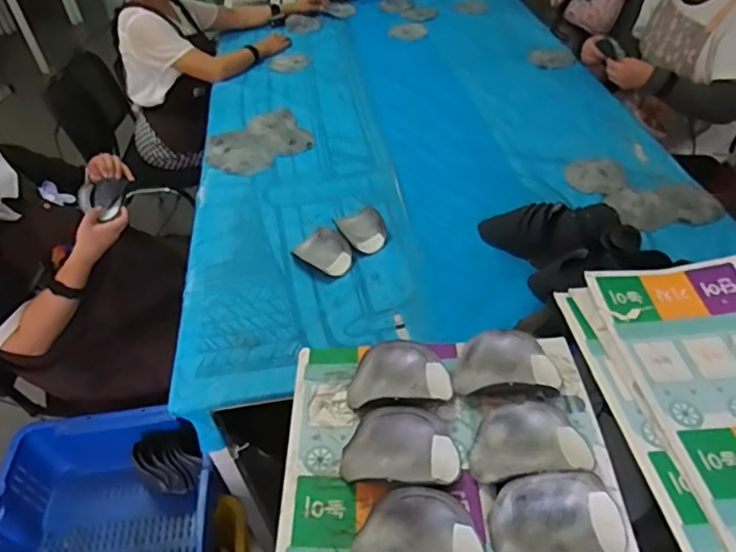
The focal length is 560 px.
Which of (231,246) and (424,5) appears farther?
(424,5)

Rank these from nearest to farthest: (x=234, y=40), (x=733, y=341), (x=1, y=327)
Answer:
(x=733, y=341)
(x=1, y=327)
(x=234, y=40)

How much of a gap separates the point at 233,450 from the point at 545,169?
1.002 meters

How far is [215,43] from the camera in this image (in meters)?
2.280

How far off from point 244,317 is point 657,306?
2.425 ft

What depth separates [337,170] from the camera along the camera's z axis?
4.844 ft

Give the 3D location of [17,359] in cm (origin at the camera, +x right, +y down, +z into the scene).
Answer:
(-74.0, 17.6, 118.5)

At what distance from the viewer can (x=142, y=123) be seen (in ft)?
7.018

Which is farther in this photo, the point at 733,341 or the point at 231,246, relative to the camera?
the point at 231,246

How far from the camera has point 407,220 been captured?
131.2cm

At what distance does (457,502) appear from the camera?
25.26 inches

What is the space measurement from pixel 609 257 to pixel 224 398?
0.790 metres

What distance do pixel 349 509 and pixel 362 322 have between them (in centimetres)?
48.4

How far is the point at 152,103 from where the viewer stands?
2014 mm

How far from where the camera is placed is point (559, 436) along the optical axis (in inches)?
26.47

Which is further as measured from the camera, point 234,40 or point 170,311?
point 234,40

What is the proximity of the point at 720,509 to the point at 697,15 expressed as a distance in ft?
4.872

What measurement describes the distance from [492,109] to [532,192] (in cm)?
42.6

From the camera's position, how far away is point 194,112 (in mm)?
2072

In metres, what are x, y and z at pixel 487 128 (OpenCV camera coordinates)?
(0.338, -0.418, 1.593)

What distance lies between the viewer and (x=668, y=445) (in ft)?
2.182

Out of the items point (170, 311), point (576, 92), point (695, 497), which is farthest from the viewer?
point (576, 92)

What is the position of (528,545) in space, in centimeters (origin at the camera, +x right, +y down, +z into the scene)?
(17.1, 28.8, 60.0)
